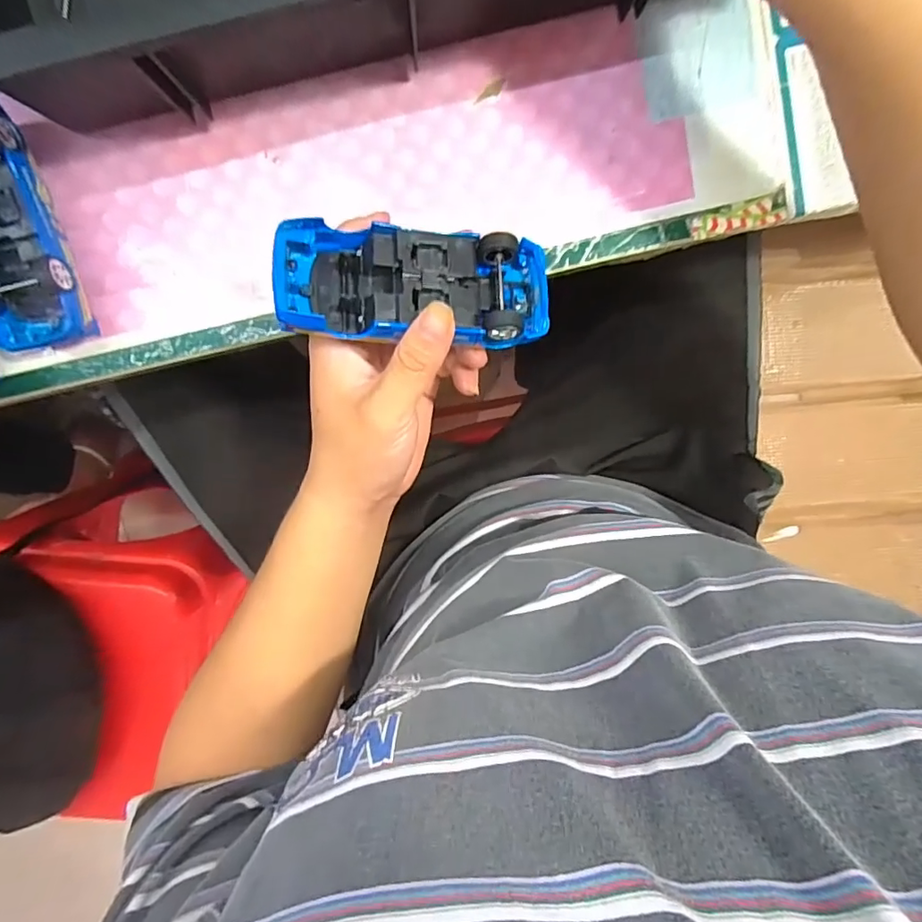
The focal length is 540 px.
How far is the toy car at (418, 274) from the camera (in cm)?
26.5
